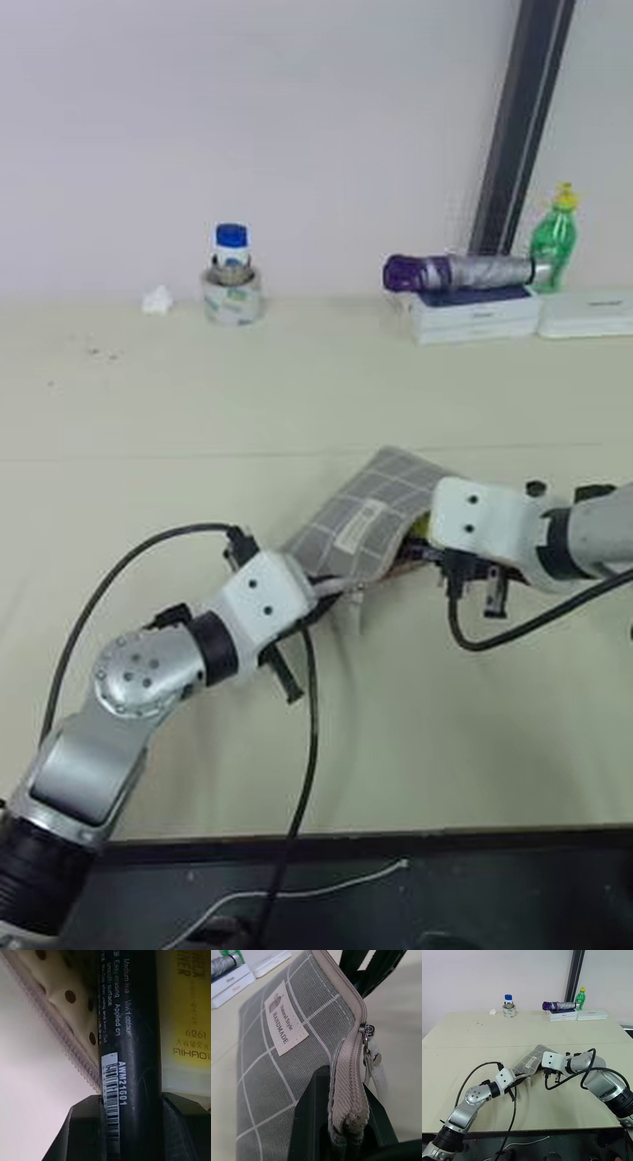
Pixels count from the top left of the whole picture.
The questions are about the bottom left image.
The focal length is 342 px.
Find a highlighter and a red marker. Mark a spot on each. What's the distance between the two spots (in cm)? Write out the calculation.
Highlighter: pixel (193, 1008), depth ~ 10.4 cm
Red marker: pixel (126, 1034), depth ~ 9.3 cm
Difference across the image ~ 2.3 cm
Depth difference = 10.4 - 9.3 = 1.1 cm
Straight-line distance = sqrt(difference across the image**2 + depth difference**2) = sqrt(2.3**2 + 1.1**2) = 2.5 cm
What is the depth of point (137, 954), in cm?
9.5
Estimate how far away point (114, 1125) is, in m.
0.09
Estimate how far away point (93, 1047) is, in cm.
11.2
